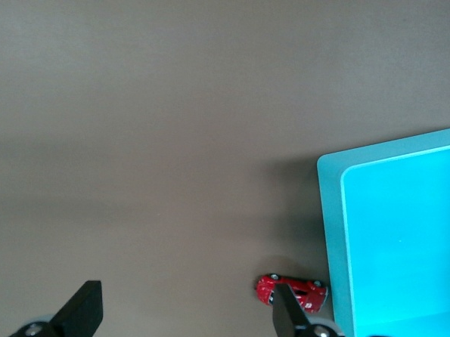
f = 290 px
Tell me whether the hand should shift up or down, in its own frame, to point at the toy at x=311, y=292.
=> down
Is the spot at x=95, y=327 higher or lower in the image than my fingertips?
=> lower
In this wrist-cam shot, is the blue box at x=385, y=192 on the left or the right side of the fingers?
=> right
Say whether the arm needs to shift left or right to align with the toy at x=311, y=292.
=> right
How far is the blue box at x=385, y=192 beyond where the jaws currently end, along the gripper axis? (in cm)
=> 25.3
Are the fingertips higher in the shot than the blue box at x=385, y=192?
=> no
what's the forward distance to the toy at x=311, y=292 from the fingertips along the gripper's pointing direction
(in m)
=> 0.256
